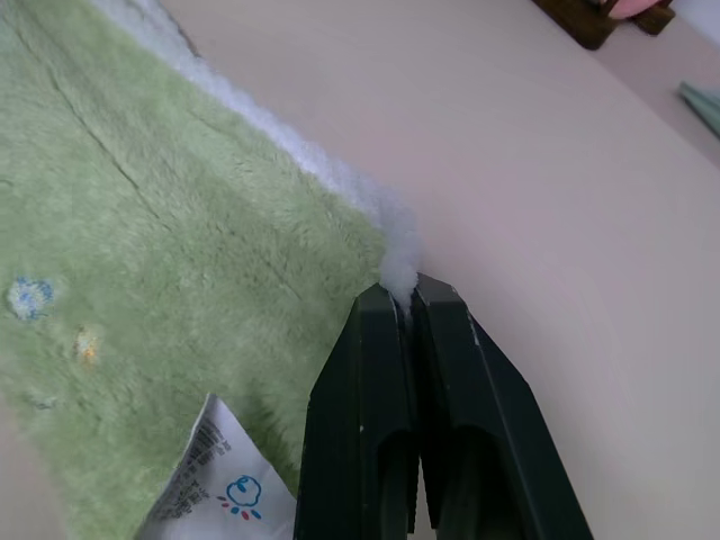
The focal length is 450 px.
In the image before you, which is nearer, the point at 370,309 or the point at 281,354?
the point at 370,309

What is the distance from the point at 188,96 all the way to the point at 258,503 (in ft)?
0.364

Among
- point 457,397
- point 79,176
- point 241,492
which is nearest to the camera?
point 457,397

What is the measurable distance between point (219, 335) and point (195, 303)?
0.011m

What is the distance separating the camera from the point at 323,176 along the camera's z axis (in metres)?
0.116

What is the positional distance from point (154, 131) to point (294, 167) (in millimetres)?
43

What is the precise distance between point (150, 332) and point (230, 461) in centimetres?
4.0

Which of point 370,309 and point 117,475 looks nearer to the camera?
point 370,309

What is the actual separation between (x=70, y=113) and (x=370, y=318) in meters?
0.113

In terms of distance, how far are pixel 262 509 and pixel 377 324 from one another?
0.154 feet

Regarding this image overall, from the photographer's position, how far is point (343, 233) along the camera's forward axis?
4.25 inches

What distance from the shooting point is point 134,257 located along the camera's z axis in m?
0.115

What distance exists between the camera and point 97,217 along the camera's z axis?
0.118 metres

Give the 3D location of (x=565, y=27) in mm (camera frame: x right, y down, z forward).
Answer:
(166, -190, 346)

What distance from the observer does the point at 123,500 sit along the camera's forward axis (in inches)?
3.83

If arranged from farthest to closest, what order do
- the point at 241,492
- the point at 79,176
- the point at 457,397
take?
the point at 79,176
the point at 241,492
the point at 457,397

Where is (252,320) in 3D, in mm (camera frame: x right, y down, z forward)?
(-25, 12, 108)

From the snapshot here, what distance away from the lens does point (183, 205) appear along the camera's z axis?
11.7 cm

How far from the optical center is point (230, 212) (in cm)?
11.6

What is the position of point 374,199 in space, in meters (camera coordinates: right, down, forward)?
(0.005, -0.017, 0.110)

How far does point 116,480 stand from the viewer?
10.0 cm

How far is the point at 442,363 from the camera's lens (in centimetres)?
6.4

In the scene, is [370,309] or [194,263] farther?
[194,263]
